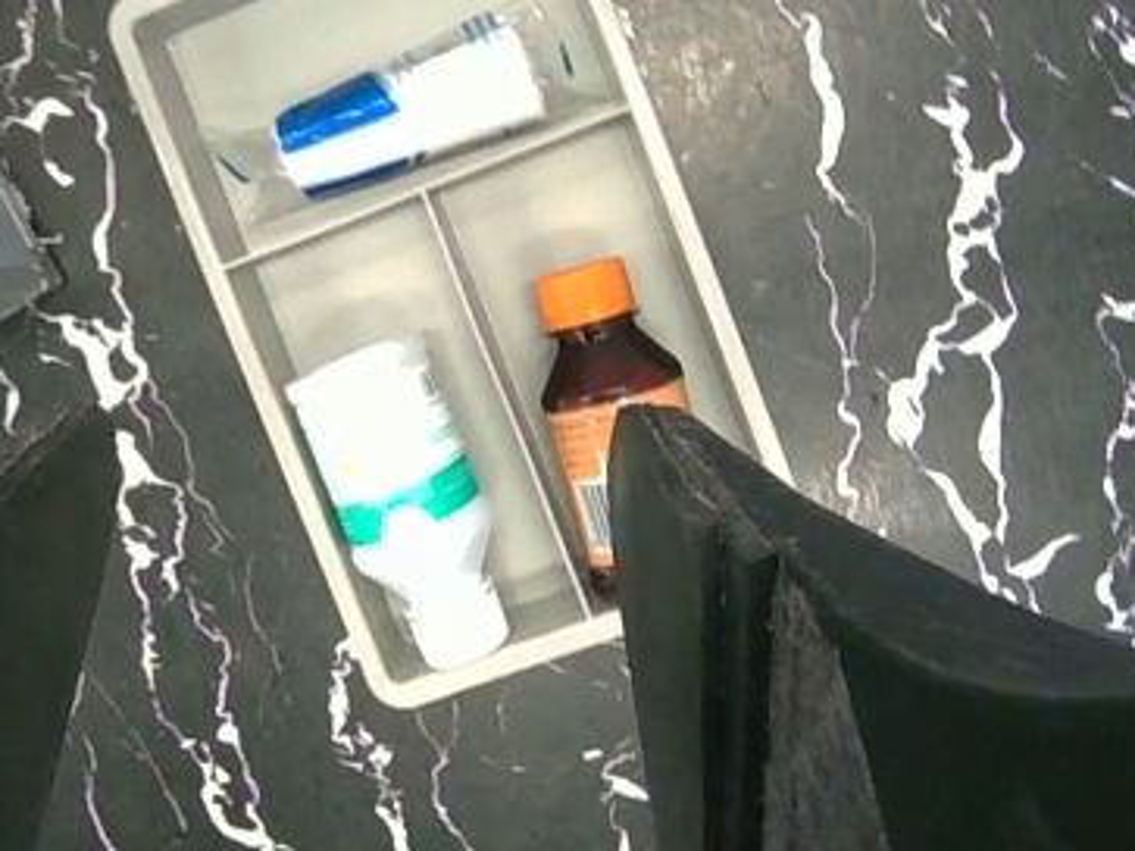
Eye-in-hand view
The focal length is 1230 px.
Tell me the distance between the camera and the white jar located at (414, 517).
Roughly 36.5 cm from the viewpoint.
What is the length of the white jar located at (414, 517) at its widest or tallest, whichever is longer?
Roughly 10.3 cm.
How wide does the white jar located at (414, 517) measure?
Close to 4.2 cm.
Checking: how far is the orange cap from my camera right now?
Estimated at 36.5 cm.
